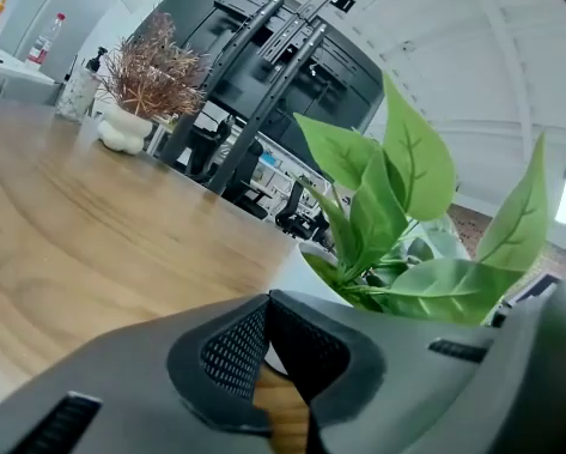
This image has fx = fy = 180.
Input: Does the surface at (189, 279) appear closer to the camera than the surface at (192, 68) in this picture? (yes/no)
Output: yes
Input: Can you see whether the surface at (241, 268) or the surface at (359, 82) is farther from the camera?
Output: the surface at (359, 82)
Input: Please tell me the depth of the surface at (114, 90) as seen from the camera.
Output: about 0.193 meters
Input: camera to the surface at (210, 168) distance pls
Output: about 1.707 meters
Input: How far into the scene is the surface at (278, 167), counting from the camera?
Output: about 3.473 meters
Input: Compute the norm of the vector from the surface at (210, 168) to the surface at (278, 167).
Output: about 1.979 meters
